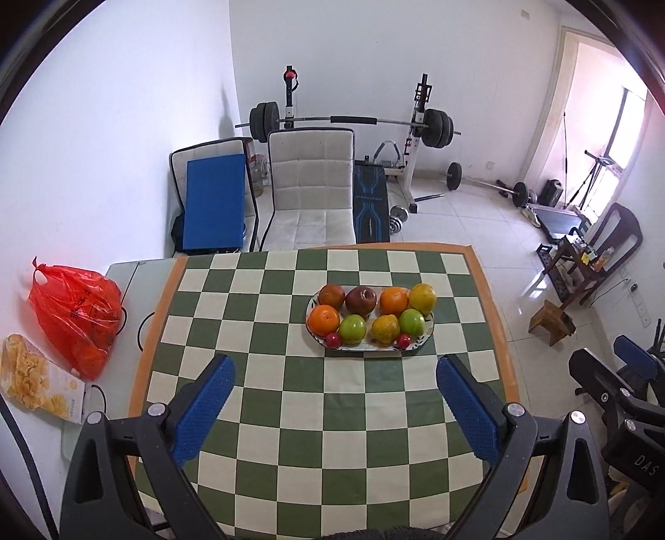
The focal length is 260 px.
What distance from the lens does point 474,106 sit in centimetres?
166.2

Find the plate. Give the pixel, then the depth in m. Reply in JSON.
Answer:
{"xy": [428, 332], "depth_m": 0.506}

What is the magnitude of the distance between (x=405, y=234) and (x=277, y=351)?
4.979ft

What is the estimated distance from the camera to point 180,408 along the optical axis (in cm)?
6.9

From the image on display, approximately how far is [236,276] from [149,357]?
0.309m

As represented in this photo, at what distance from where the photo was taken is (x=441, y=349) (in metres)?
0.507

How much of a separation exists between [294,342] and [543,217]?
2.865 meters

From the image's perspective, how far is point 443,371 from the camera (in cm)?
10.5

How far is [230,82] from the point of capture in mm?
1433

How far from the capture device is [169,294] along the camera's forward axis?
577mm

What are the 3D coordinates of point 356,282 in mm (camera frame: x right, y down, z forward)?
(55, 1, 613)

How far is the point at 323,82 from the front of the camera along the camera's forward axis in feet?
5.225

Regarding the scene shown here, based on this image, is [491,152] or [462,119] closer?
[462,119]

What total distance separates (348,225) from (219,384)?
1.136 meters

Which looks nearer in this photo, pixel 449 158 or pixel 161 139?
pixel 161 139

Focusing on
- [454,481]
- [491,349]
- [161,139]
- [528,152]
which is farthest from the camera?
[528,152]

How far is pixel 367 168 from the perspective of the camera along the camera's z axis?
6.375 ft

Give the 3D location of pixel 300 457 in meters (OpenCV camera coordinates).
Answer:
(-0.060, 0.315, 0.375)
